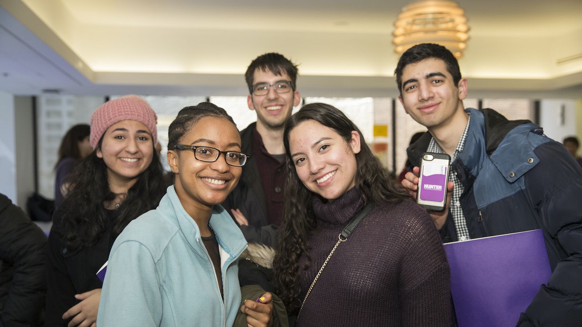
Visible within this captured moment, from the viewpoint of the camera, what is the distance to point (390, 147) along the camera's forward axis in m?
9.72

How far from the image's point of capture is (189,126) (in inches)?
58.2

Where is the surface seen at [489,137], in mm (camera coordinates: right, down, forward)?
(831, -110, 1850)

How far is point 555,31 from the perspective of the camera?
8.04 metres

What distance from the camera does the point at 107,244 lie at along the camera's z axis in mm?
1969

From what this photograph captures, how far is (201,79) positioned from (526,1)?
501 centimetres

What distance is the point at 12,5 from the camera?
3.48 m

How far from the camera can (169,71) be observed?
7.38m

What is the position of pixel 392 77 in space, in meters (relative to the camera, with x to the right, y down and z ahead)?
(1.75, -1.48, 7.59)

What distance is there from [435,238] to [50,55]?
4876 mm

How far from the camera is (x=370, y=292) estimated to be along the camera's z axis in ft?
4.82

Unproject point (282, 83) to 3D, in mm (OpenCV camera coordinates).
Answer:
(-48, -468, 2588)

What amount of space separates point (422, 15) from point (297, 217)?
2.64m

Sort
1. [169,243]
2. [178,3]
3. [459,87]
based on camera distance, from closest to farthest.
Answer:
[169,243]
[459,87]
[178,3]

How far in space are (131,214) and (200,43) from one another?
5966mm

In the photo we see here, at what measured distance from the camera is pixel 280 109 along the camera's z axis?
254 centimetres

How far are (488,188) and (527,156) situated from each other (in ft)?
0.67

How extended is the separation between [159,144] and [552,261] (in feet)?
8.14

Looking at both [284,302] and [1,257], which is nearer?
[284,302]

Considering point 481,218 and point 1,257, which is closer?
point 481,218

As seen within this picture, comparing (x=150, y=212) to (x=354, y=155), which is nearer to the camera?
(x=150, y=212)

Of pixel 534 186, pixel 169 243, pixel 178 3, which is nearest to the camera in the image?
pixel 169 243

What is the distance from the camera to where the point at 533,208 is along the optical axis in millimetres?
1668
